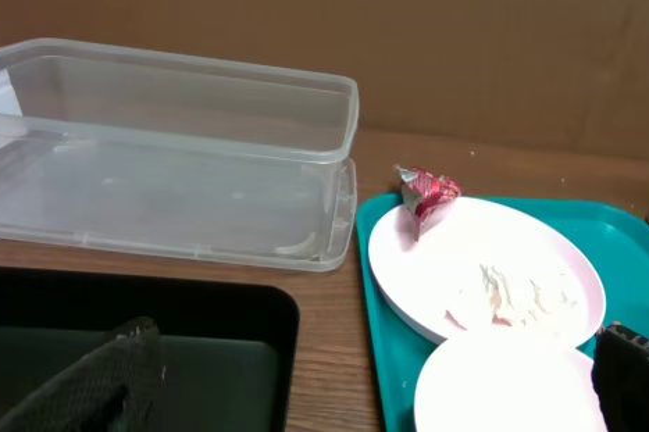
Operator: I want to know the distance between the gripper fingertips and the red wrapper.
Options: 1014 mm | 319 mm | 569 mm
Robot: 319 mm
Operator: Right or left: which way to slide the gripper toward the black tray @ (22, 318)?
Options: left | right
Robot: left
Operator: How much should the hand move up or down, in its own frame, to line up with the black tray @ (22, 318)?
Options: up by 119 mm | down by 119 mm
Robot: down by 119 mm
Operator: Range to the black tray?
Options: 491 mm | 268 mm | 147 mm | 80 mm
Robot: 268 mm
